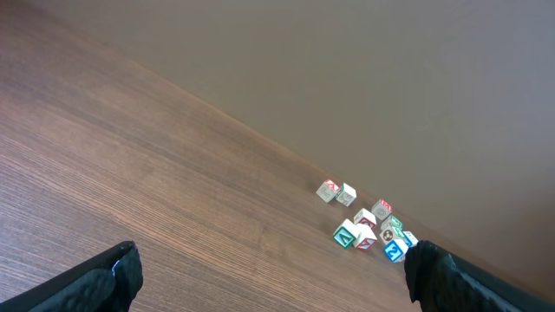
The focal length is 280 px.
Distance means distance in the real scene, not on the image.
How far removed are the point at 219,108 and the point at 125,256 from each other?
55.2 centimetres

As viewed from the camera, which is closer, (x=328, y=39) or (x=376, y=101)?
(x=328, y=39)

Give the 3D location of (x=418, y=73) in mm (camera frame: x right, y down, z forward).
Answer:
(281, -166, 558)

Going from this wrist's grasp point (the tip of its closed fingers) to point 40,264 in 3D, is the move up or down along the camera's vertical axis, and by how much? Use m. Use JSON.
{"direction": "down", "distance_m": 0.048}

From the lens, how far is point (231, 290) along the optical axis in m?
0.28

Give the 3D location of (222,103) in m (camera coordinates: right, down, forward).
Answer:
(-0.120, -0.115, 0.612)

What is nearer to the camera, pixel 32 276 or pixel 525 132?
pixel 32 276

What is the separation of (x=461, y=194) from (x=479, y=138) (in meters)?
0.15

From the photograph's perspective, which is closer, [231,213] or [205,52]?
[231,213]

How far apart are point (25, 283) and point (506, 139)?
80.4 centimetres

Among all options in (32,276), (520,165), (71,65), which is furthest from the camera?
(520,165)

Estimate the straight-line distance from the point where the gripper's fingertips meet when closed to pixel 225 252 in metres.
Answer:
0.24

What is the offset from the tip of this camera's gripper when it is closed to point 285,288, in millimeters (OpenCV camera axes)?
(10, 117, 226)

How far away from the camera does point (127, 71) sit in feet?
1.73

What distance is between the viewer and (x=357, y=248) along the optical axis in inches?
18.50

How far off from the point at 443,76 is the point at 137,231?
0.59 metres

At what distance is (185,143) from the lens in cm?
44.2

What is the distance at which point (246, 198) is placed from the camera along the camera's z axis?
0.41m

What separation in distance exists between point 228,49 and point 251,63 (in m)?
0.05

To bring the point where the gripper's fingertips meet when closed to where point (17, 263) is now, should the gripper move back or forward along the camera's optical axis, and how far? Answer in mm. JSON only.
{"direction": "forward", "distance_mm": 109}

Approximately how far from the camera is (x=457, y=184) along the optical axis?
2.186ft

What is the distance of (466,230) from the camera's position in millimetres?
727

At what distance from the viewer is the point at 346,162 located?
2.159 ft

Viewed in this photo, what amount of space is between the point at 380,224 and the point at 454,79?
1.082ft

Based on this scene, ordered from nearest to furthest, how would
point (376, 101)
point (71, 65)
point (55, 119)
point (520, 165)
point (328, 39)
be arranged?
point (55, 119) < point (71, 65) < point (328, 39) < point (376, 101) < point (520, 165)

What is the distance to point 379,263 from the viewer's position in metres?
0.47

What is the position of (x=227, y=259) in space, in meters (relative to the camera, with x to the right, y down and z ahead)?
(-0.055, 0.114, 0.310)
